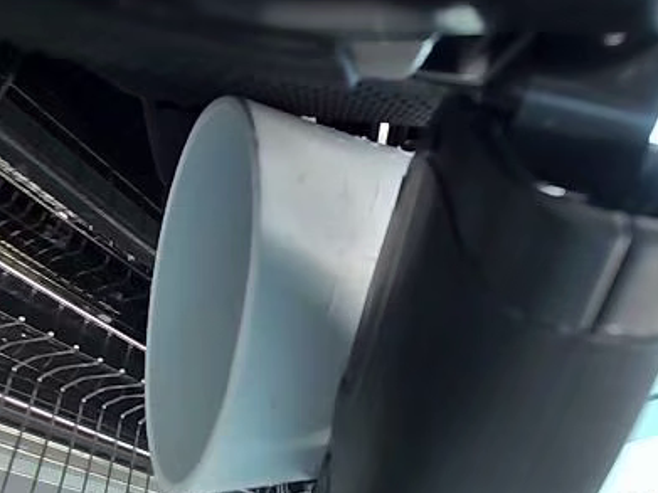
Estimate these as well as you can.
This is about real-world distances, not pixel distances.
Q: From the spot at pixel 371,190, how far is the spot at pixel 261,468? A rough figure will do.
A: 2 inches
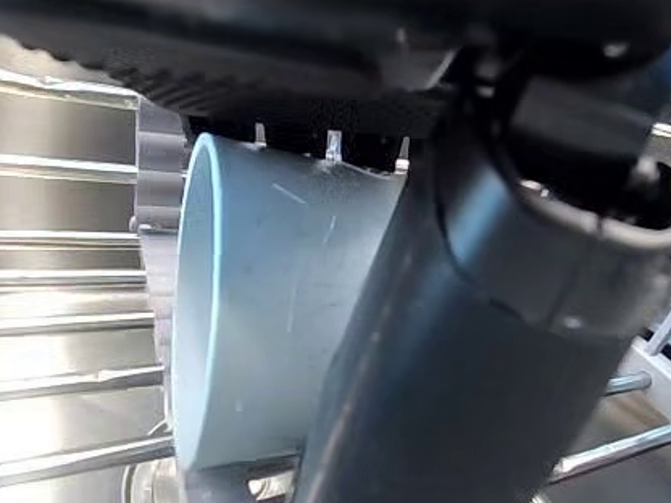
Q: From the spot at pixel 426,423, how far is the spot at pixel 312,228? A rough figure will do.
A: 2 inches
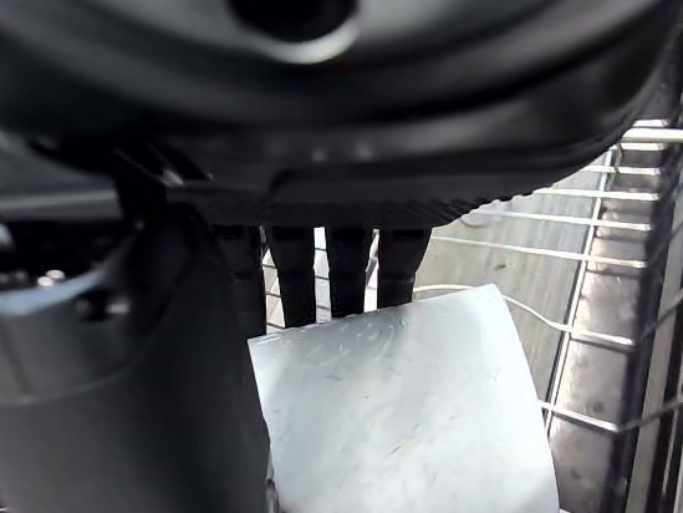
Q: From the spot at pixel 291,216, how far is the spot at pixel 577,111? A rough figure will do.
A: 2 inches
